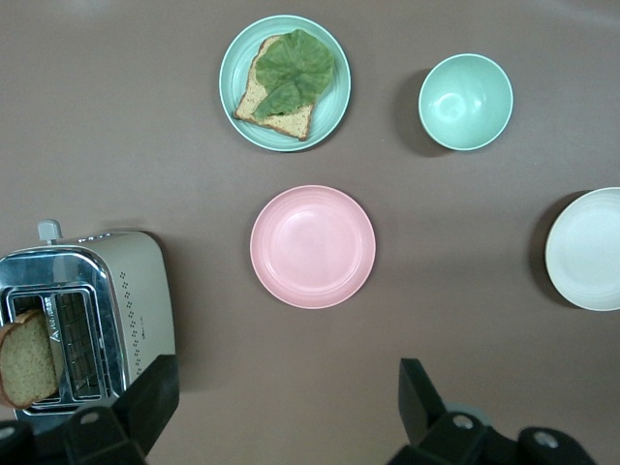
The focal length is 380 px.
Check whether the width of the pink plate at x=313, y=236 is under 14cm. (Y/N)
N
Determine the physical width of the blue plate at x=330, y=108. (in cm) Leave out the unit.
20.1
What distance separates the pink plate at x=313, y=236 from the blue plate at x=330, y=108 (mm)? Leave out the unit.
204
